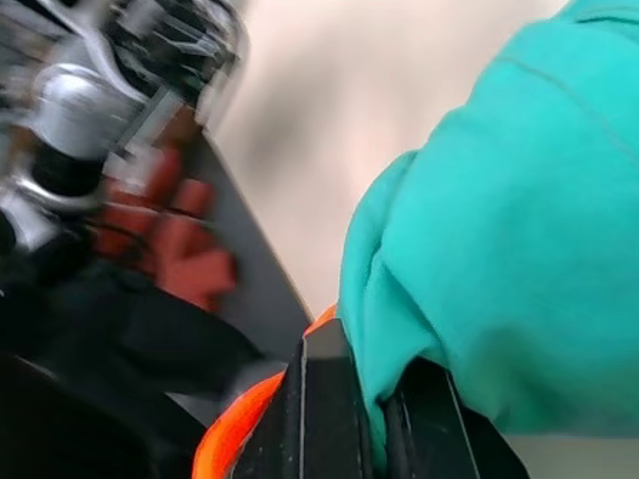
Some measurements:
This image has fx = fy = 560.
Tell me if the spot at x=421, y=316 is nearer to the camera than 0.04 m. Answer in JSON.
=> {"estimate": false}
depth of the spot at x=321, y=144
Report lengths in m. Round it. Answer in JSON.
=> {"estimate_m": 0.40}
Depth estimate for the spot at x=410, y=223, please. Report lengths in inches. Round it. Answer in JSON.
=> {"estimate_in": 3}
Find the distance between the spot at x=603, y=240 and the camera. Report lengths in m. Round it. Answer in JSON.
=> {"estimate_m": 0.07}
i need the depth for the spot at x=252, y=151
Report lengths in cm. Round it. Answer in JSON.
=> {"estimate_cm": 47}
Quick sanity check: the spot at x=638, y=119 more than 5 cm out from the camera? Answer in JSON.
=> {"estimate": true}
